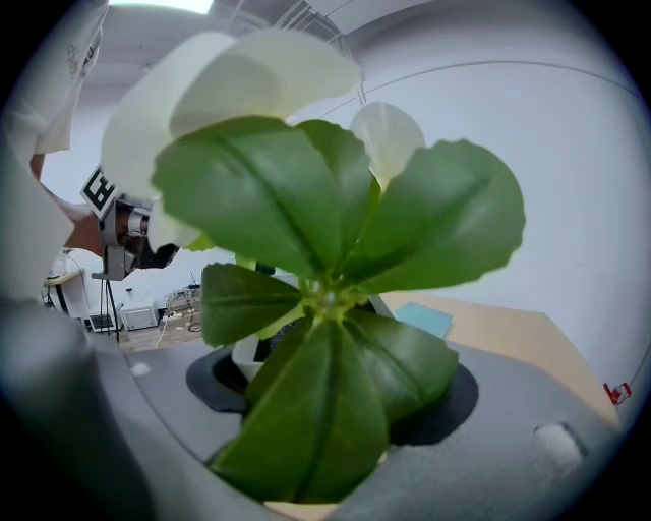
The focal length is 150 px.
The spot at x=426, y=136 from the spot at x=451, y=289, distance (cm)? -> 79.9
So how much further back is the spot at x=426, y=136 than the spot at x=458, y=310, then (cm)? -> 12.8
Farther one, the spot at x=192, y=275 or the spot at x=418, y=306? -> spot at x=192, y=275
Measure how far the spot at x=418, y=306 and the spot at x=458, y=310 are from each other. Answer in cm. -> 20.0
